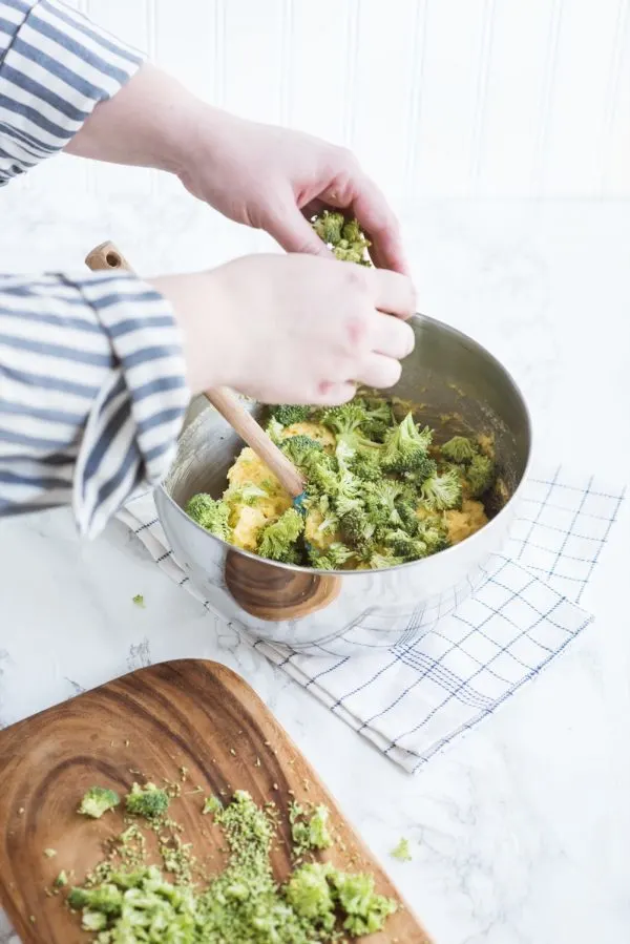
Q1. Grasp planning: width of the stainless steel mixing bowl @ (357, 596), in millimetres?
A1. 218 millimetres

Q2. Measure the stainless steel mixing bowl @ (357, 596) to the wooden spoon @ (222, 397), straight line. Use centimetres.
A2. 15.1 centimetres

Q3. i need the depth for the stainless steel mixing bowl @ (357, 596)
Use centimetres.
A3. 88.5 centimetres

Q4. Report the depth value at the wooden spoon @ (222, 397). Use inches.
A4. 37.1 inches

